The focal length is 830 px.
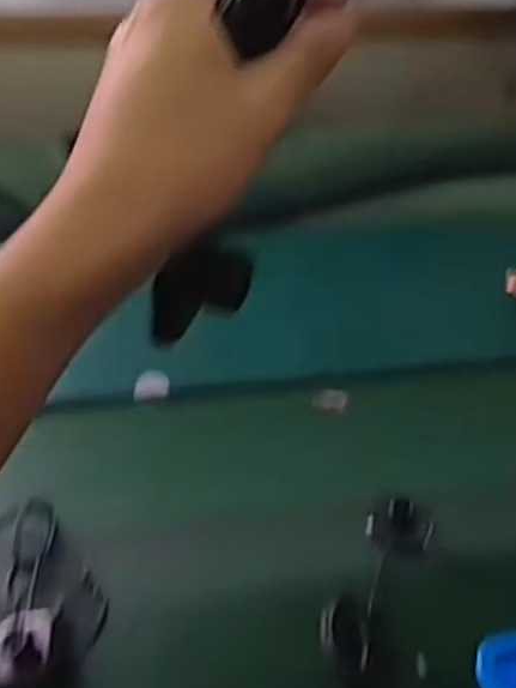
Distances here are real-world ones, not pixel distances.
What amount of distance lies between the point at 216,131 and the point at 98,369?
0.743 metres

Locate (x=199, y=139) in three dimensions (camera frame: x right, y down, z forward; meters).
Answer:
(-0.018, -0.064, 0.252)

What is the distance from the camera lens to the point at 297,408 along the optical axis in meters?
1.020

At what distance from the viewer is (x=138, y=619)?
2.593ft

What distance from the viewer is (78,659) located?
0.744 metres

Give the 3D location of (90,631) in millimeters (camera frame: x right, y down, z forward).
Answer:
(-146, 242, 769)

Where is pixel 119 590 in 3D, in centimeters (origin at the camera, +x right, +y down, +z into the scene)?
(-12.8, 22.0, 81.2)

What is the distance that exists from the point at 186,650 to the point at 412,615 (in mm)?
202

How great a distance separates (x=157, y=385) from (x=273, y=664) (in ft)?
1.160

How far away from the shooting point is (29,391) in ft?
0.858

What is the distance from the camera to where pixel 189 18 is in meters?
0.254

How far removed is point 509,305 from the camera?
1198 millimetres

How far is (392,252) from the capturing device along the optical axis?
128.5cm

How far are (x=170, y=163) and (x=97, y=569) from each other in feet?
2.102

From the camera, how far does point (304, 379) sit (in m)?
1.056

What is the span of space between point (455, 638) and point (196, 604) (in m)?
0.232

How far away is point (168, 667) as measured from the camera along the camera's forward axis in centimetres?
75.7
